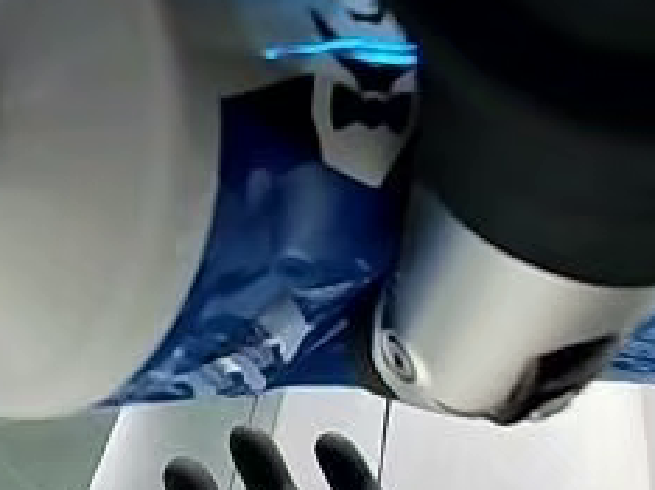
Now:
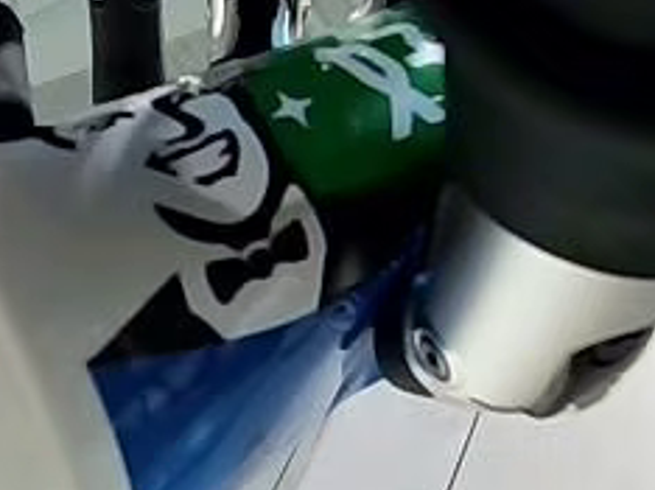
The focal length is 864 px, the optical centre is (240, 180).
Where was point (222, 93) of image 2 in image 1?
moved
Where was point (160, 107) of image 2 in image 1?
moved
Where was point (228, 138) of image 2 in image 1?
moved
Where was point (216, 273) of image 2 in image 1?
moved
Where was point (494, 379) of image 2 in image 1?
on the gripper
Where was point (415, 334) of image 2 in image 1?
on the gripper
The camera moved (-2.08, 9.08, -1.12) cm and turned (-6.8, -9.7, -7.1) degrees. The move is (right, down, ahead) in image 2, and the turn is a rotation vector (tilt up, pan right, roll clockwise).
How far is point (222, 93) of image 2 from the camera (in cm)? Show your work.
Match in image 1: it moved, so can't triangulate
Estimated depth ≈ 9.7 cm
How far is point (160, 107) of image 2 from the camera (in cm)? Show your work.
Match in image 1: it moved, so can't triangulate
Estimated depth ≈ 9.5 cm
